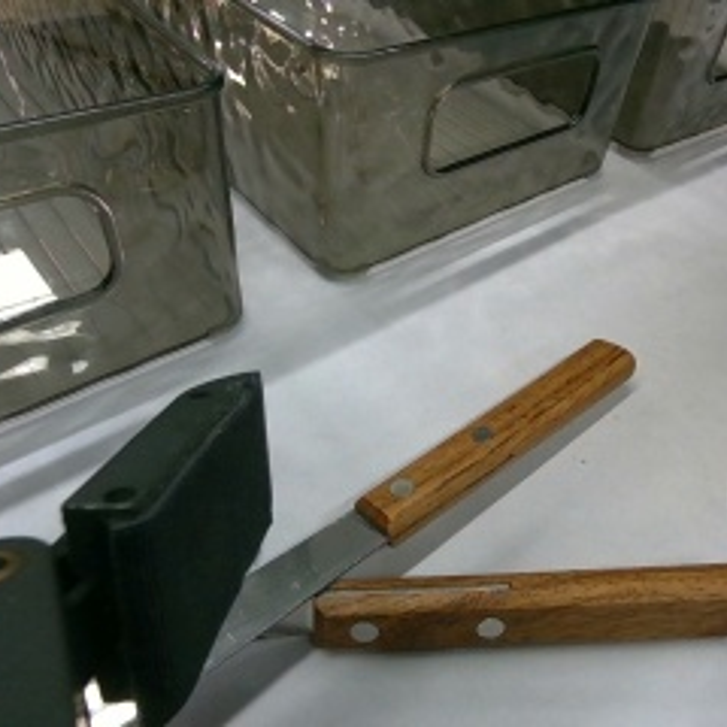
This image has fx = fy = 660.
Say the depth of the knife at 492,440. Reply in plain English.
In camera coordinates, the knife at 492,440 has a depth of 6.6 inches.

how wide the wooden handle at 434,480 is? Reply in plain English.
The wooden handle at 434,480 is roughly 0.6 inches across.

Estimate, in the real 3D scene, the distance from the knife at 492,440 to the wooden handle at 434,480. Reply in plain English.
Measured point to point, the knife at 492,440 and the wooden handle at 434,480 are 0.8 inches apart.

